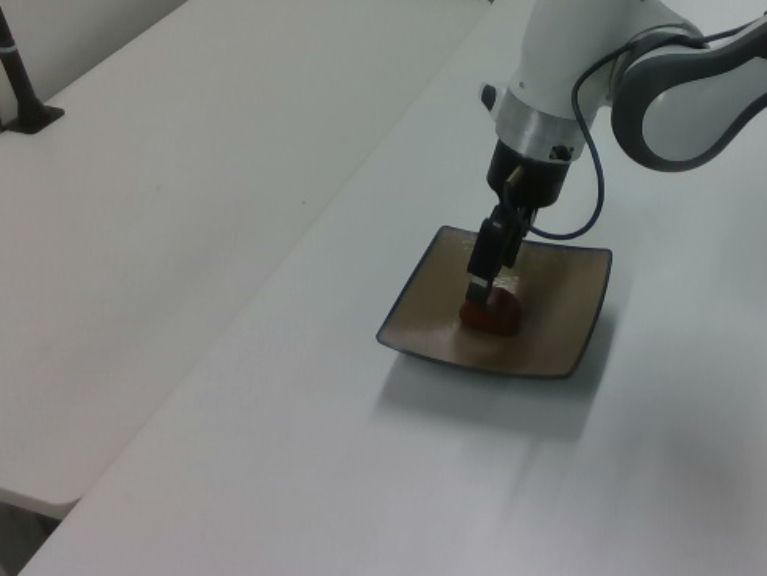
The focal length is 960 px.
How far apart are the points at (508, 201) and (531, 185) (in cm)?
2.8
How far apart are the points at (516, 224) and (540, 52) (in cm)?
18.2
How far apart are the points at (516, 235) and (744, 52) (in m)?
0.293
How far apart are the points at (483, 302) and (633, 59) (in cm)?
29.2
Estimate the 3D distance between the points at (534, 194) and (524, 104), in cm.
9.2
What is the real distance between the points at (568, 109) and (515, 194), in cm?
10.2
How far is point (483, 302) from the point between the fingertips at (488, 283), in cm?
4.8
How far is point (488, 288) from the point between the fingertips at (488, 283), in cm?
5.4
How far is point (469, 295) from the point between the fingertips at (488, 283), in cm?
5.5
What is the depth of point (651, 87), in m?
0.768
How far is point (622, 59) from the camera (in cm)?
84.1
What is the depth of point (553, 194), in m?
0.923
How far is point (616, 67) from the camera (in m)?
0.851
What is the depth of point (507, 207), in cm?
92.0
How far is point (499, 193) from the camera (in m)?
0.920
